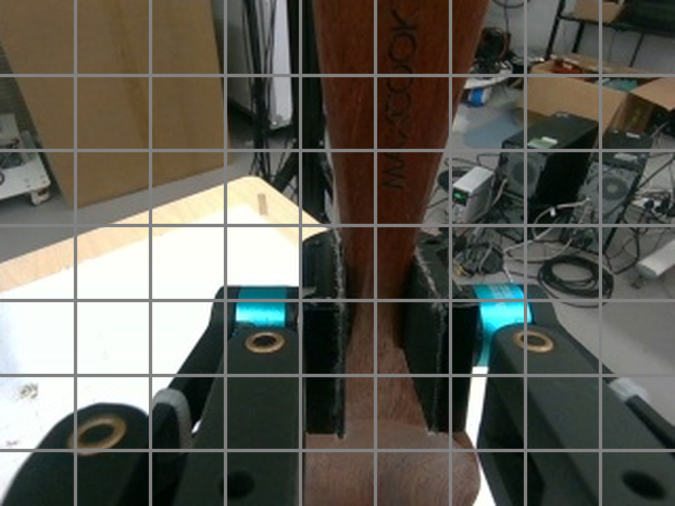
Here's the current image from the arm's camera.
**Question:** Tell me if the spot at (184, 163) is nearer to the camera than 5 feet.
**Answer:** No.

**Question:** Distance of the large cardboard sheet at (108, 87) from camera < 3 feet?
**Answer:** No.

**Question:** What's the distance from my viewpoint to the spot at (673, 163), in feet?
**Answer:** 7.3 feet.

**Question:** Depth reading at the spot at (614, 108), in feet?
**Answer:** It's 7.0 feet away.

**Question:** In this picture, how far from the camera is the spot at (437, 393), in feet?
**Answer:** I'd estimate 0.3 feet.

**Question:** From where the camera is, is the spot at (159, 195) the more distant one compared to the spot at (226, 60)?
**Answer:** No.

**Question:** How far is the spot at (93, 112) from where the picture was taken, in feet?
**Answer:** The camera is 5.8 feet from the spot at (93, 112).

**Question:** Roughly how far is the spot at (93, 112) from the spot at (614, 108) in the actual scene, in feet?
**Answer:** Just about 7.5 feet.

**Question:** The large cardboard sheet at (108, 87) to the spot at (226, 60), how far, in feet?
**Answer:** 2.5 feet or so.

